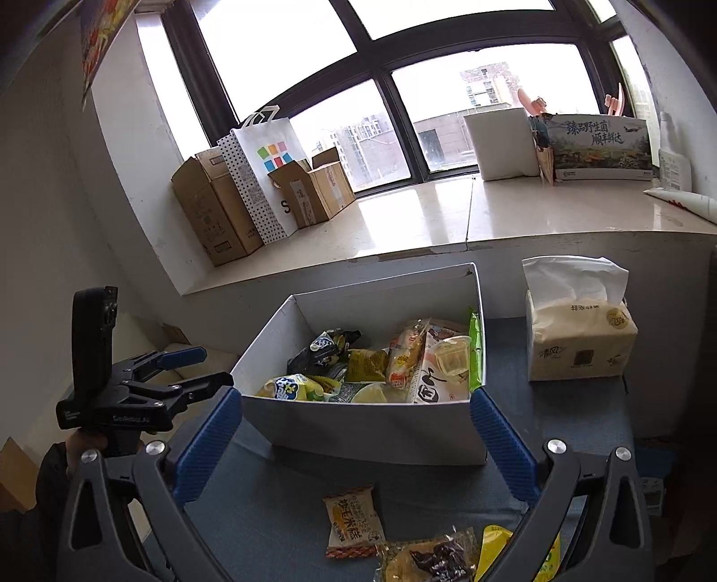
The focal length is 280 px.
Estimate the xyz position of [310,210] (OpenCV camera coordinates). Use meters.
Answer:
(-0.130, -0.305, 0.801)

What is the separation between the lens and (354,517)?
0.701ft

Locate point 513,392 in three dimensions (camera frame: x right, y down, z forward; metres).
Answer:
(0.192, 0.098, 0.279)

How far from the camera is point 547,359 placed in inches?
9.62

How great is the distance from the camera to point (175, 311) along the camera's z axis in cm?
95.1

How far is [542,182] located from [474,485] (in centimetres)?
60.6

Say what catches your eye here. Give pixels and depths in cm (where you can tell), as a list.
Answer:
- white box [358,430]: 23.4 cm
- orange rice-cake packet [353,520]: 21.1 cm
- tissue pack [578,340]: 21.4 cm
- yellow packet [493,550]

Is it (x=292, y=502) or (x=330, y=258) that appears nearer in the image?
(x=292, y=502)

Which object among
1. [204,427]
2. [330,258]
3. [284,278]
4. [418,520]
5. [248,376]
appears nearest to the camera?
[204,427]

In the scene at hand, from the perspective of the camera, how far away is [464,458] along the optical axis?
223 millimetres

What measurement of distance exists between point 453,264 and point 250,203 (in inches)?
27.03

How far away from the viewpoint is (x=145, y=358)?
0.237 metres

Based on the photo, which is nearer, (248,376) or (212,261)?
(248,376)

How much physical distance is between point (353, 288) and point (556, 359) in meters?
0.286

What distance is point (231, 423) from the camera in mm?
95

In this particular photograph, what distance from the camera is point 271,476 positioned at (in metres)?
0.304

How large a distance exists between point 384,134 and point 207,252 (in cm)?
77.0

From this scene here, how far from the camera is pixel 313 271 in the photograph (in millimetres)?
508
